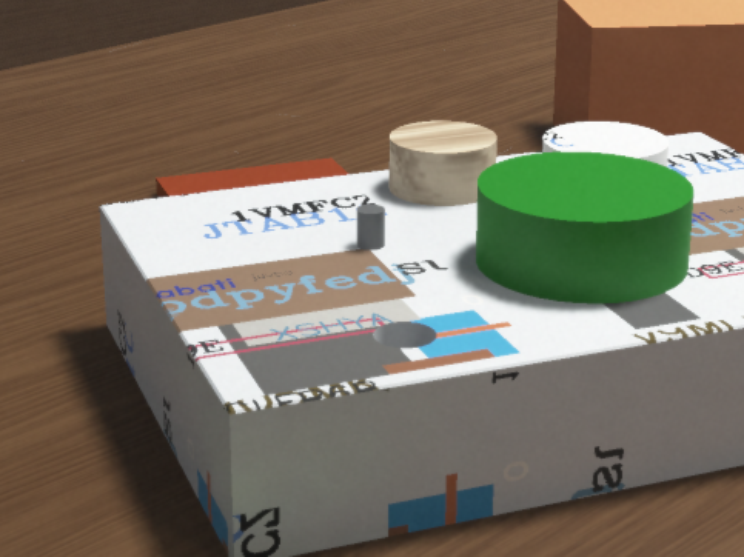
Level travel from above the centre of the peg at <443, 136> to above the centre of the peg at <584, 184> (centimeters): 5.8
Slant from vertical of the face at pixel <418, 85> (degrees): 90
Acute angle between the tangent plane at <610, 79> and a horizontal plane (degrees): 90
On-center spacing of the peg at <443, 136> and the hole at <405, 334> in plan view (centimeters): 9.0
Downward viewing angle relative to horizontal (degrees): 23
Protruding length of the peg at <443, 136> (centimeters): 1.4
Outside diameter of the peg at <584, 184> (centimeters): 4.7
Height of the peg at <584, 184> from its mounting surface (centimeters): 1.8
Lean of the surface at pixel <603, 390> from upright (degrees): 0
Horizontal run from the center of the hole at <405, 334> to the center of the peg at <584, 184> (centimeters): 5.7
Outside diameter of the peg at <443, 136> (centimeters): 2.7
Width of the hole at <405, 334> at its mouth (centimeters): 1.3
